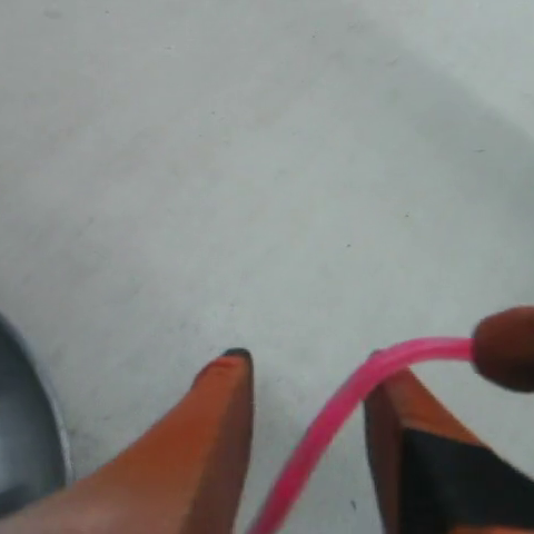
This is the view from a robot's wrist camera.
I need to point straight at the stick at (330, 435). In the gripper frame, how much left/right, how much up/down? right by 1.0 centimeters; down by 10.9 centimeters
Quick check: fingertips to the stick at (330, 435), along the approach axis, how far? 11.5 centimeters
